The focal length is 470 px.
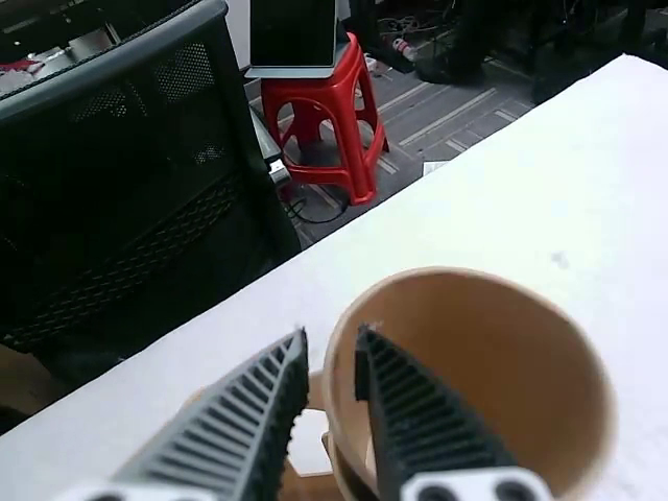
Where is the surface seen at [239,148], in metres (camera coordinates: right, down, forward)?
(-0.128, -0.139, 0.638)

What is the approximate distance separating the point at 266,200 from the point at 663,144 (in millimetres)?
519

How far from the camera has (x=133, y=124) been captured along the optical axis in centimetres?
47.9

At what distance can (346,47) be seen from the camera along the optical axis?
132.2 cm

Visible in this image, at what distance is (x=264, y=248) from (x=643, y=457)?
63.7 centimetres

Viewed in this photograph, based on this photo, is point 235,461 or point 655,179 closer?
point 235,461

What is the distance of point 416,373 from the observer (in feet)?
0.358

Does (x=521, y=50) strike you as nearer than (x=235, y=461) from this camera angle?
No

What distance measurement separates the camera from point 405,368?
0.110 metres

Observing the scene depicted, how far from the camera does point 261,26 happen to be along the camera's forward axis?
1.278 meters

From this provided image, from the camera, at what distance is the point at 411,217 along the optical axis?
1.541ft

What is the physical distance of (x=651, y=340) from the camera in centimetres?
34.9

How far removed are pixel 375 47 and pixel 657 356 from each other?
2.050 metres

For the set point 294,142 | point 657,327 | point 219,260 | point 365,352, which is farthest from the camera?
point 294,142

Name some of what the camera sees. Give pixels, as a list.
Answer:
- red stool (318, 110)
- paper cup (501, 387)
- black mesh chair (116, 188)

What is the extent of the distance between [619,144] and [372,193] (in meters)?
1.033

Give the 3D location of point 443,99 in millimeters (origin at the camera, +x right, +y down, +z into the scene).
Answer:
(431, -600, 1869)

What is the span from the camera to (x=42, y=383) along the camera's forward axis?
1.159m
